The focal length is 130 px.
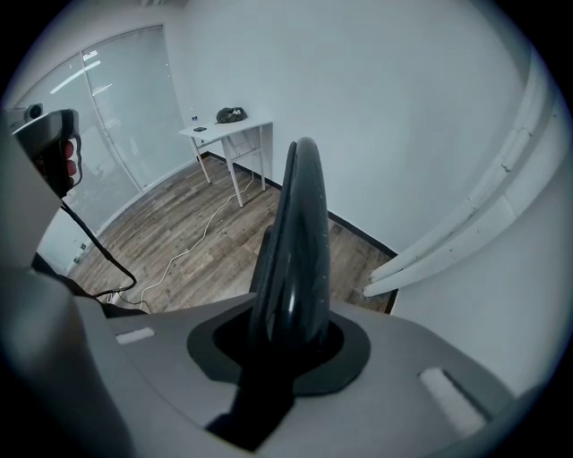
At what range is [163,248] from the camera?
1137 millimetres

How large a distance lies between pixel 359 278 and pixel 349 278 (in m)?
0.091

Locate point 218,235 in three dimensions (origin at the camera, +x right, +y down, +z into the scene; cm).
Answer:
(-62.8, 8.9, 123.8)

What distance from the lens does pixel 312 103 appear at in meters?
0.746

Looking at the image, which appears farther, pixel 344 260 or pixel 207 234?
pixel 207 234

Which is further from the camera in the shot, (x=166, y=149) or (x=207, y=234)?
(x=166, y=149)

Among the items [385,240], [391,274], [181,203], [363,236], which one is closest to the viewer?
[391,274]

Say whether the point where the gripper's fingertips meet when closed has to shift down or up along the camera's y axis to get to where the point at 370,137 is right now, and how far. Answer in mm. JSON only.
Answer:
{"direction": "up", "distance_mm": 620}

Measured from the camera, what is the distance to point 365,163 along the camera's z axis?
2.651 ft

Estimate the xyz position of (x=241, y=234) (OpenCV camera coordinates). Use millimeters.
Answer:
(-401, 78, 1246)

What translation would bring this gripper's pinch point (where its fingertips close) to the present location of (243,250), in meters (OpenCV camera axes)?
(-0.340, 0.153, 1.043)

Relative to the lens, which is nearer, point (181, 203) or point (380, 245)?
point (380, 245)

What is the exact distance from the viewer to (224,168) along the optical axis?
197.7cm

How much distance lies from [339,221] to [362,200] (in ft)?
1.099

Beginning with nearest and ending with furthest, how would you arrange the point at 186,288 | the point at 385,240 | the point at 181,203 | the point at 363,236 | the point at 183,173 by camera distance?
the point at 186,288
the point at 385,240
the point at 363,236
the point at 181,203
the point at 183,173

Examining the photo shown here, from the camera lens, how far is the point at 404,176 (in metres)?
0.677

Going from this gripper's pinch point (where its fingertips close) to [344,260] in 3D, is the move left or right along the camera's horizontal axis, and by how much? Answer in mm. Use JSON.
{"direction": "right", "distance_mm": 532}

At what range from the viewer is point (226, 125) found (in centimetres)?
99.6

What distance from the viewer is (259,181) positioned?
68.68 inches

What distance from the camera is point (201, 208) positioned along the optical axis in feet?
4.766

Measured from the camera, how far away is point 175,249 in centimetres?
113.9

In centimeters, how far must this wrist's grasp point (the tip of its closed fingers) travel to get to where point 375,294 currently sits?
107.3

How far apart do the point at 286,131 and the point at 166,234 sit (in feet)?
5.357

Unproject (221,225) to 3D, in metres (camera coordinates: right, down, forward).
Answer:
(-0.632, -0.007, 1.308)

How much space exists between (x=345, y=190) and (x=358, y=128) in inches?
19.32

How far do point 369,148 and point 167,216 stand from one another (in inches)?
84.79

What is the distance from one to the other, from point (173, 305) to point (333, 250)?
1.460m
